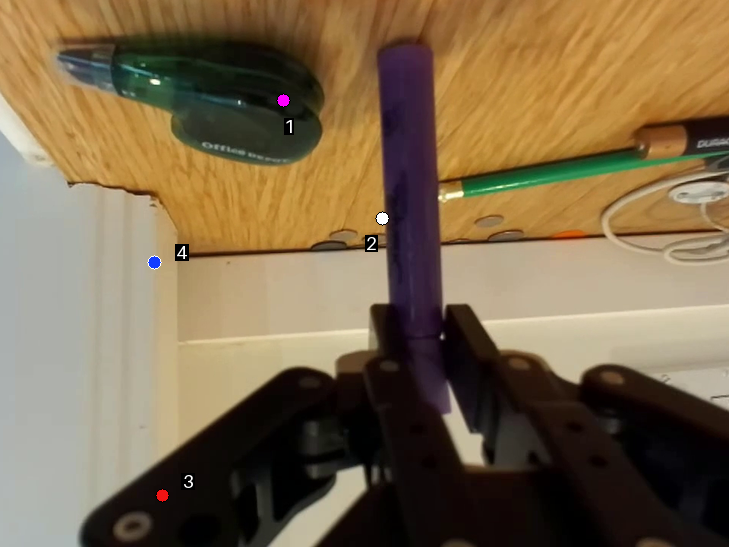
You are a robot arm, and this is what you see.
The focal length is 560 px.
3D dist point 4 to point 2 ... 5.2 inches
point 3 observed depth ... 3.3 inches
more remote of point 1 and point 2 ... point 2
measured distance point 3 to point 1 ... 4.9 inches
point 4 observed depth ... 10.2 inches
